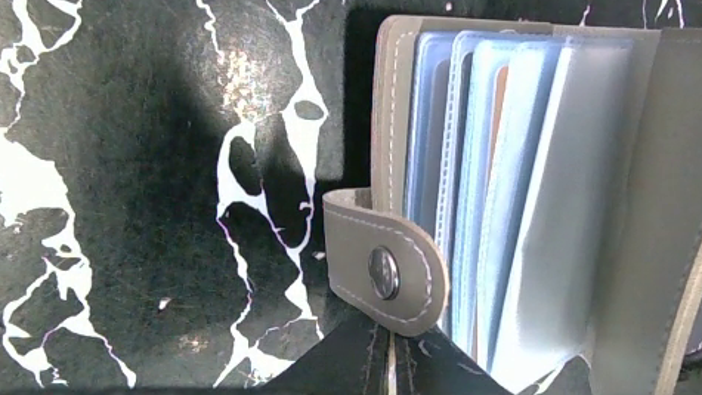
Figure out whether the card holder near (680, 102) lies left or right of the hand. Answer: Right.
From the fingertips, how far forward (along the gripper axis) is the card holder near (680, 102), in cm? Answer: 3.2 centimeters.
